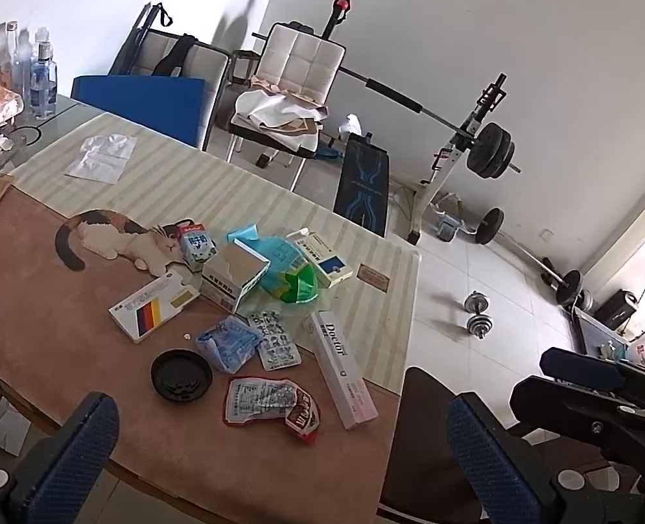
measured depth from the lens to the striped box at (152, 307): 60.7cm
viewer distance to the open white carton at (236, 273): 63.2cm
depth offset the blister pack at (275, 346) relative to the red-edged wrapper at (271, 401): 8.8cm
